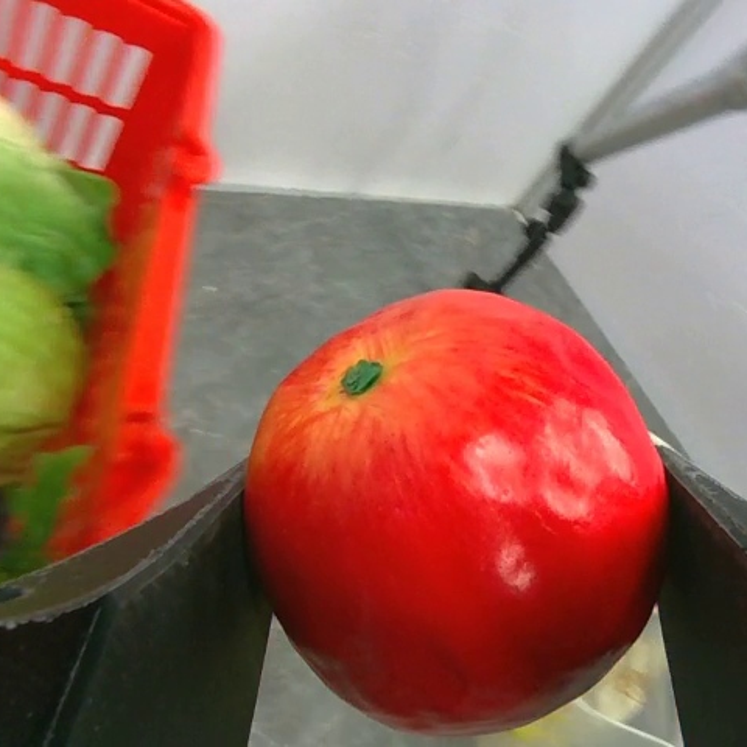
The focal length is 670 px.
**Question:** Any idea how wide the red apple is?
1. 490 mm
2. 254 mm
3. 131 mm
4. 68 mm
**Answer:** 4. 68 mm

